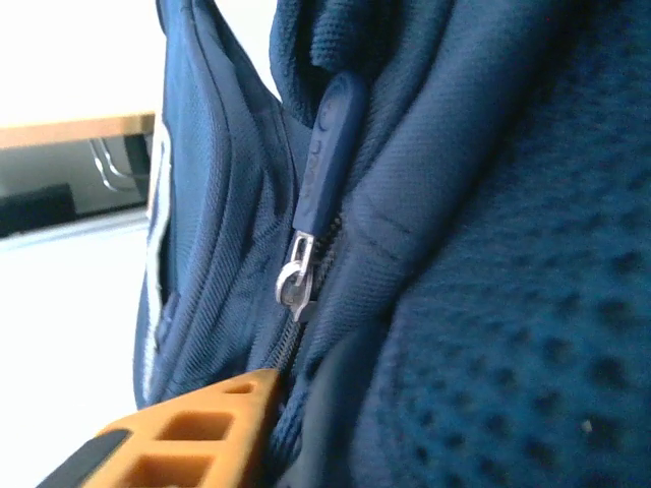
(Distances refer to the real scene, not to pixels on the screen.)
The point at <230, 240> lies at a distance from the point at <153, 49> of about 0.537 metres.
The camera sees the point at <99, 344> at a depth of 0.702 metres.
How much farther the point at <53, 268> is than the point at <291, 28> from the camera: 0.623 metres.
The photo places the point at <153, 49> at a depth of 0.533 metres.
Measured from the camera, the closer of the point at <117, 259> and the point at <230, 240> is the point at <230, 240>.
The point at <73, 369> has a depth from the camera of 0.672 metres.
